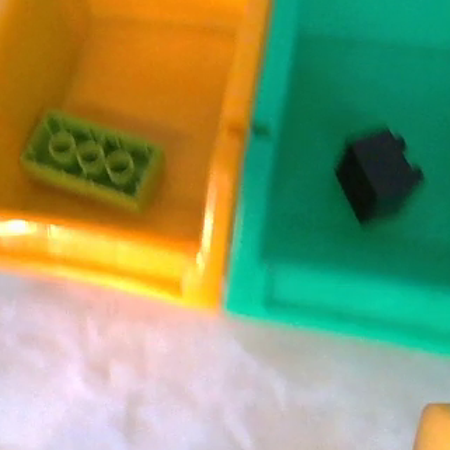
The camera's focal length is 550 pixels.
### Should the camera swing right or left to bring the lime brick at column 93, row 160 toward the centre of the view?
A) right
B) left
B) left

### To slide the black brick at column 377, row 174 until it touches the lime brick at column 93, row 160, which way, right or left, must the black brick at column 377, row 174 be pushed as seen in the image?
A) left
B) right
A) left

